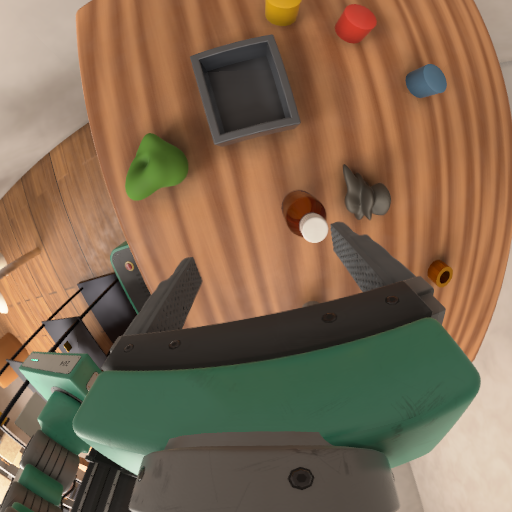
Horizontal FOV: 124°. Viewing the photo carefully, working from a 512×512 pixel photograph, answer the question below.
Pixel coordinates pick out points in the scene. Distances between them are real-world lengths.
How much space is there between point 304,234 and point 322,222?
0.020 meters

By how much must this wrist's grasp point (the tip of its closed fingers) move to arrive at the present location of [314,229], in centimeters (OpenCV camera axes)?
(4.9, -2.3, 3.1)

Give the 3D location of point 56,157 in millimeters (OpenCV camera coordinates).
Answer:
(-1199, -592, 977)

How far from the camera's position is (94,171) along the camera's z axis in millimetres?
1024

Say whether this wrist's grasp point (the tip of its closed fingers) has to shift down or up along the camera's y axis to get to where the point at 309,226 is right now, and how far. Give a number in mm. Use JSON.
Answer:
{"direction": "up", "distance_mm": 26}

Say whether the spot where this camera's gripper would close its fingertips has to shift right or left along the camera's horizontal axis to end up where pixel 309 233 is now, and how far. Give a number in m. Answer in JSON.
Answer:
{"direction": "right", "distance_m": 0.044}

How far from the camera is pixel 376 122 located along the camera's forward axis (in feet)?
0.864

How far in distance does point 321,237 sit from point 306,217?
0.078ft

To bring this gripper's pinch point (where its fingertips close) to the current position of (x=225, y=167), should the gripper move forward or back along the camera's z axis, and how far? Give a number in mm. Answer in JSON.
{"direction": "forward", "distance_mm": 113}

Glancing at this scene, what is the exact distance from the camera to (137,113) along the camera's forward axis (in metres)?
0.265

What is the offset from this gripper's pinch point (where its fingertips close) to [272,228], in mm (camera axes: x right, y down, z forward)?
(17, -37, 145)

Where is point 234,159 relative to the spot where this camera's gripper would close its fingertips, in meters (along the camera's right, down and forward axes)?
(-0.034, -0.126, 0.108)

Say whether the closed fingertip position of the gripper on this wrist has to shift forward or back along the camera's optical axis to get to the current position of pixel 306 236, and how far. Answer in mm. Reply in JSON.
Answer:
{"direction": "forward", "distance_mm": 34}

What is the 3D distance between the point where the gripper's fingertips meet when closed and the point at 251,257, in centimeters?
16.4

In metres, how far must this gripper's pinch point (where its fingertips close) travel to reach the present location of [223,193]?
0.160

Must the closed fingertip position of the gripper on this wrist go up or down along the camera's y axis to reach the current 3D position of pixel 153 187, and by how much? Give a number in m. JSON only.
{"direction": "up", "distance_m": 0.081}

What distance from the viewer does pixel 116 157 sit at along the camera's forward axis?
291mm

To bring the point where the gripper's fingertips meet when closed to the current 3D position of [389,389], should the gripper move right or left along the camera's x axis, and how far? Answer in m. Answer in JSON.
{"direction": "right", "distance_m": 0.022}

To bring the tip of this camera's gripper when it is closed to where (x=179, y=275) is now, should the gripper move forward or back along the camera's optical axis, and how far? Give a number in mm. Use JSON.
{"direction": "back", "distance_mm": 28}
